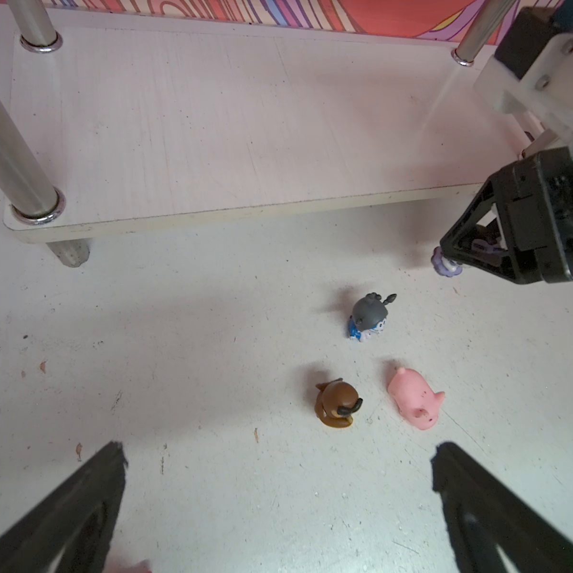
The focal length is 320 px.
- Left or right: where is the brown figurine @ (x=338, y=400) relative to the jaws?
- Right
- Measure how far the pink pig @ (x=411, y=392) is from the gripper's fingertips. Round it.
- 20 centimetres
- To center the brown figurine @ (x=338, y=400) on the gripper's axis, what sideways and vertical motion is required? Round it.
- Right 4 centimetres and down 9 centimetres
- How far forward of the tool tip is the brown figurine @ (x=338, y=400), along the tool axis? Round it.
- 10 centimetres
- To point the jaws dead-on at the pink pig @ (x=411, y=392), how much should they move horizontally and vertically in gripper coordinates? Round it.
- Right 11 centimetres and down 10 centimetres
